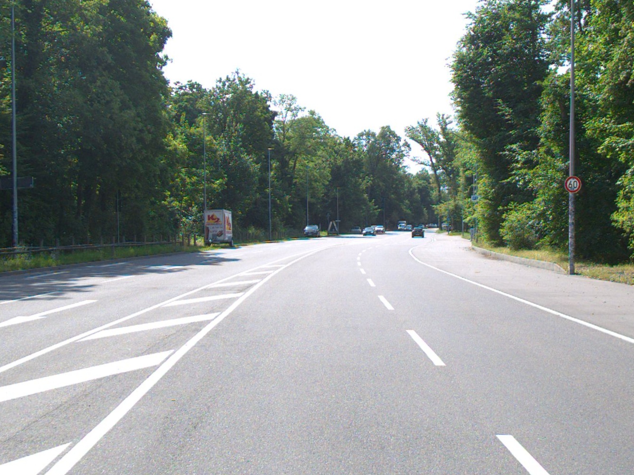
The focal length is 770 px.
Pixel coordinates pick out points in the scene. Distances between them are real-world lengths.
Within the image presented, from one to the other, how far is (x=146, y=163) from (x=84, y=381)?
119 ft

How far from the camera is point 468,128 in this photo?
51899 millimetres

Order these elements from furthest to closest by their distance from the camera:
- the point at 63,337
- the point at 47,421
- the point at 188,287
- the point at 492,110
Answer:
the point at 492,110, the point at 188,287, the point at 63,337, the point at 47,421

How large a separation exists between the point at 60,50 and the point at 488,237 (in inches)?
1177

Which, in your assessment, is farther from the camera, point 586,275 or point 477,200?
point 477,200

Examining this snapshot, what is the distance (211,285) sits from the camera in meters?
20.2

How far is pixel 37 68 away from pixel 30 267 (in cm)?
1525

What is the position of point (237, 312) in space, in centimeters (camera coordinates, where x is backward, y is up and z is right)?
(-1393, -128, -144)

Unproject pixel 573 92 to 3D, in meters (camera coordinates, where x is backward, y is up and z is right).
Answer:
(-31.95, 5.79, 10.77)

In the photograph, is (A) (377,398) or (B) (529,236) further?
(B) (529,236)

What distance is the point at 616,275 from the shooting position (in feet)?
80.7

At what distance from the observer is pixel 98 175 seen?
136ft

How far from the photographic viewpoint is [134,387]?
7.43 metres

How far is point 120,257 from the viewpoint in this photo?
33.4 m

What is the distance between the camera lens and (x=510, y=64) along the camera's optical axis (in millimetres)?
47316

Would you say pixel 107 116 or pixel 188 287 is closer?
pixel 188 287

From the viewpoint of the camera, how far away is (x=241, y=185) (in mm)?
77389

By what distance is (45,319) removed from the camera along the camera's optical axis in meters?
12.7

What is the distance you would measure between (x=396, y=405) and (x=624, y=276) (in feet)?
62.8

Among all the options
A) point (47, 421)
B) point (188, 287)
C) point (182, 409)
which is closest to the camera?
point (47, 421)

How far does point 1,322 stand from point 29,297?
4.49m

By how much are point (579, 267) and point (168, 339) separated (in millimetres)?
22499

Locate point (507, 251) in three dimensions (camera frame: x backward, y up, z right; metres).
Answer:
(-41.89, -0.74, 10.43)
